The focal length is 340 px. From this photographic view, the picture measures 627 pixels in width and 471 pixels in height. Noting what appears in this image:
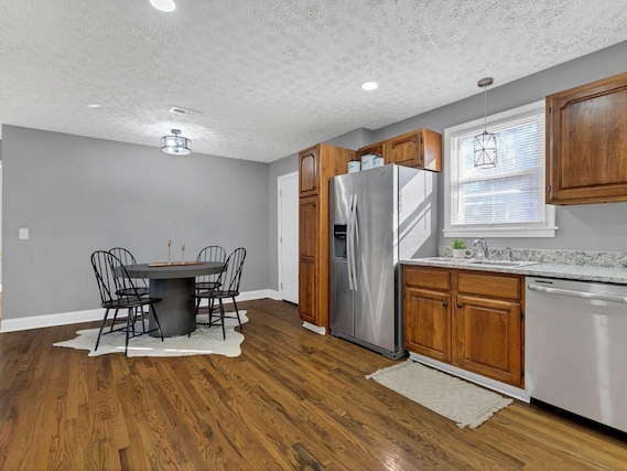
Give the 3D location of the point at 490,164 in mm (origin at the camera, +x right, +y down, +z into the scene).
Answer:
(1653, -656, 3107)

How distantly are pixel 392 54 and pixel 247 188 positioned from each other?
13.1 ft

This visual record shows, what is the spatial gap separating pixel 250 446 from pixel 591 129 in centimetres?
297

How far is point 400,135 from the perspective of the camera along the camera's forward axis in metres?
3.88

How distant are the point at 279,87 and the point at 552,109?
2.25 meters

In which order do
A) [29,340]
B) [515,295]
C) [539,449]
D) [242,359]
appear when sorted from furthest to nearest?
1. [29,340]
2. [242,359]
3. [515,295]
4. [539,449]

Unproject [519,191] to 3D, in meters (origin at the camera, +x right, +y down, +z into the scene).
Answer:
(1.86, -0.40, 3.01)

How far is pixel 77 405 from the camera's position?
2.34m

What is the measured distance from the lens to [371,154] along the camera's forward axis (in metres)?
3.76

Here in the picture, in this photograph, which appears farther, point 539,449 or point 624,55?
point 624,55

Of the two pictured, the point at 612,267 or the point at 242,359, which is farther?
the point at 242,359

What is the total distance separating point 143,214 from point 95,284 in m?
1.17

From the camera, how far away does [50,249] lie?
14.6 feet

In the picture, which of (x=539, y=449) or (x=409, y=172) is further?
(x=409, y=172)

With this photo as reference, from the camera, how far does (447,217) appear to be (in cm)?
355

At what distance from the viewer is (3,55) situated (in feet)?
8.61

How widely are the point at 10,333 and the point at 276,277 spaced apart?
3620 mm

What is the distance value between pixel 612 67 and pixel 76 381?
4795mm

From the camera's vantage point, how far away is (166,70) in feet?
9.30

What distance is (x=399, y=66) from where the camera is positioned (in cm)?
277

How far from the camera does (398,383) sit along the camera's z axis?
2.65 m

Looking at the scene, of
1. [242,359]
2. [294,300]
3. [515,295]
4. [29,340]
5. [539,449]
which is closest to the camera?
[539,449]

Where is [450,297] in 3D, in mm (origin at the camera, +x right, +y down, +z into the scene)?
(1139, 514, 2783)
